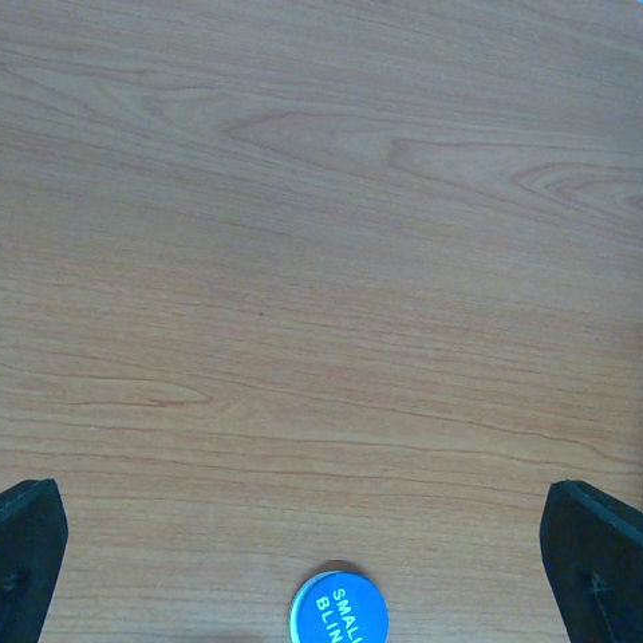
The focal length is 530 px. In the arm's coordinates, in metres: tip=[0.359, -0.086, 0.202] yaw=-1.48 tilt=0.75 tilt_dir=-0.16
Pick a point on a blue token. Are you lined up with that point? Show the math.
Blue token: pixel (338, 608)
Going straight down, the gripper lands at: (222, 489)
Offset right in the picture: about 0.060 m
Offset up in the picture: about -0.058 m
Picture right, in the arm's axes = (cos(yaw), sin(yaw)) = (cos(-1.48), sin(-1.48)) = (0.091, -0.996)
Picture up, in the arm's axes = (-sin(yaw), cos(yaw)) = (0.996, 0.091)
Move = offset right * picture right + offset up * picture up = 0.060 * (0.091, -0.996) + (-0.058) * (0.996, 0.091) = (-0.052, -0.065) m
Target = tip + move = (0.359, -0.086) + (-0.052, -0.065) = (0.307, -0.151) m
Distance to move = sqrt((-0.052)^2 + (-0.065)^2) = 0.083 m
Lined up (within 0.02 m)? 0.083 >= 0.02, so no
